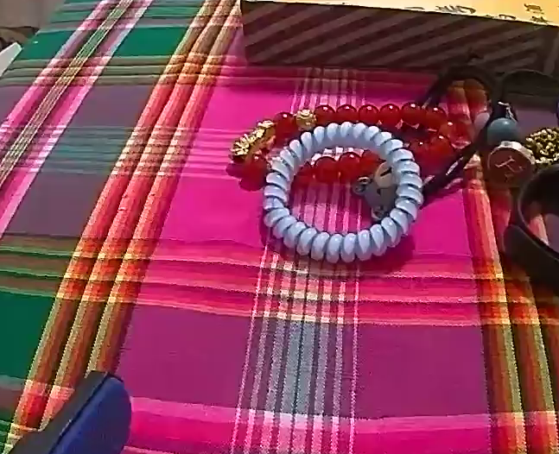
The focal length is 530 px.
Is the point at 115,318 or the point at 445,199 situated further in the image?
the point at 445,199

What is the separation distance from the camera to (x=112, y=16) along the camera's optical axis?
1.024 ft

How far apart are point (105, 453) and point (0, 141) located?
186 mm

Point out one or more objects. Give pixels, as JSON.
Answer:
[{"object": "pale blue spiral coil bracelet", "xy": [343, 199]}]

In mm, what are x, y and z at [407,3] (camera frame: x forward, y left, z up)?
(296, -75, 137)

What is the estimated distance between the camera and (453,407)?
5.51 inches

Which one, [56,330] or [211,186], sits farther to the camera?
[211,186]

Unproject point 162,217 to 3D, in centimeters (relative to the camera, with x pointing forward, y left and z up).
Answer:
(19.5, 4.4, 0.4)

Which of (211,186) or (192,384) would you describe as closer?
(192,384)

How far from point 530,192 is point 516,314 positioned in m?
0.05

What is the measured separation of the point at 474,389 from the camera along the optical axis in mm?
143

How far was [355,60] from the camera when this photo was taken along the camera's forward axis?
253 mm

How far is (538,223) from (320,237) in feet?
0.28

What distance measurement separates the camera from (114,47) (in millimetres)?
284

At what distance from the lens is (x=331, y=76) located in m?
0.25

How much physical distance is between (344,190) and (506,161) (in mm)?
65

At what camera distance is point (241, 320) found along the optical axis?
165 millimetres

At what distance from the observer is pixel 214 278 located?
0.574 feet
